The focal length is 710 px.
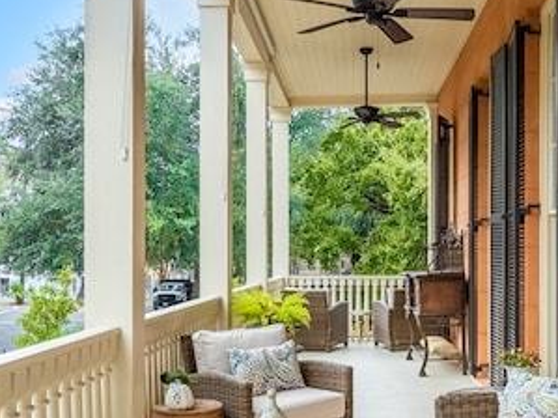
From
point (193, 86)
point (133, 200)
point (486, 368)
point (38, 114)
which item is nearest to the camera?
point (38, 114)

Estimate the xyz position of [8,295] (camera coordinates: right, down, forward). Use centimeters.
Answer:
(-87, 29, 241)

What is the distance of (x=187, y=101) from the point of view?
7.80 metres

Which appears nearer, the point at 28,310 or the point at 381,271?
the point at 28,310

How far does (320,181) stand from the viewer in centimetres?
1413

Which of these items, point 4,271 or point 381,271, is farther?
point 381,271

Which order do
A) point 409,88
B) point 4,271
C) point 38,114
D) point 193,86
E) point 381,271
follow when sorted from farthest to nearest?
point 381,271, point 409,88, point 193,86, point 38,114, point 4,271

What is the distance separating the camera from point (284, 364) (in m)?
4.16

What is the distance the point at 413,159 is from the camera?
13752 millimetres

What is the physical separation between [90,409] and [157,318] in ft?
3.52

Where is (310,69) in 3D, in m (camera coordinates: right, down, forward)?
(0.42, -1.74, 9.10)

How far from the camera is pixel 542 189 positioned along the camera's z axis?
4.68 m

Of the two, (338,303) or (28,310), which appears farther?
(338,303)

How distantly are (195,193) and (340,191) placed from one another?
6423 mm

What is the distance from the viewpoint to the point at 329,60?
8593mm

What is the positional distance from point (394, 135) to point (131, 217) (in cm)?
1114

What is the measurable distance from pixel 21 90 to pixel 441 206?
8.00 metres

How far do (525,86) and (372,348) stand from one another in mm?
5486

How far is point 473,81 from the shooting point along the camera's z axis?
24.0ft

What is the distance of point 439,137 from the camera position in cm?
988

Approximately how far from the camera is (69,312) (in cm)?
312

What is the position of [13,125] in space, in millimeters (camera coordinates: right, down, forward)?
(-836, -260, 2393)

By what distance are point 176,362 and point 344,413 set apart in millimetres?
1147
